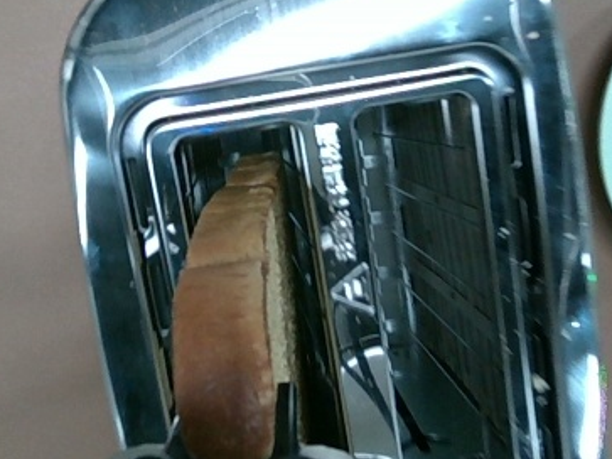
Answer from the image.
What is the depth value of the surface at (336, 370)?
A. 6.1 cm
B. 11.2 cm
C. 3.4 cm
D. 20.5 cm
D

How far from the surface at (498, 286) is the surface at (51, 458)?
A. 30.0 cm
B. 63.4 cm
A

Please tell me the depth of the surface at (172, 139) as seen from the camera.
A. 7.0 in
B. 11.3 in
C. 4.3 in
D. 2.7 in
A

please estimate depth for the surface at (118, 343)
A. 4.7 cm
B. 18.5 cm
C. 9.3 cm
B

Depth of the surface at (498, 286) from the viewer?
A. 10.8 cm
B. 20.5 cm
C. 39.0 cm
B

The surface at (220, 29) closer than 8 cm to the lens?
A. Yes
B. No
B

